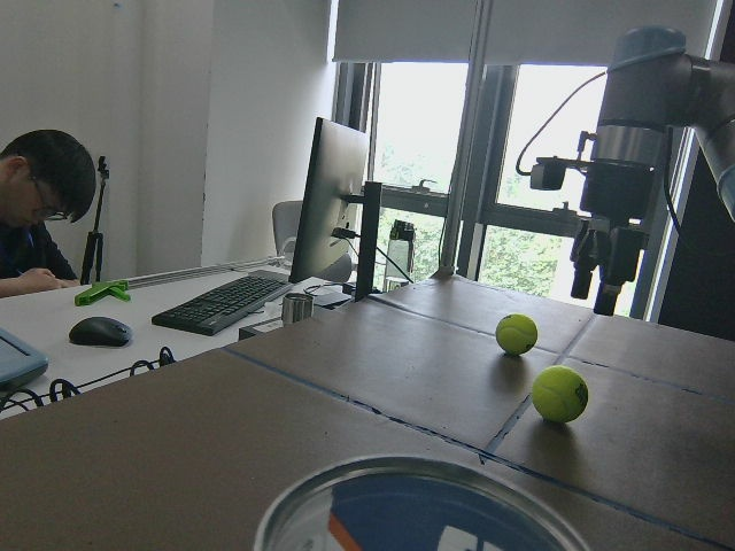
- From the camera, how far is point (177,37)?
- Looks like 219.2 centimetres.
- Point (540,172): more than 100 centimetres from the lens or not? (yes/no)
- no
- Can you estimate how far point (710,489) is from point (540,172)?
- It's about 37.5 centimetres.
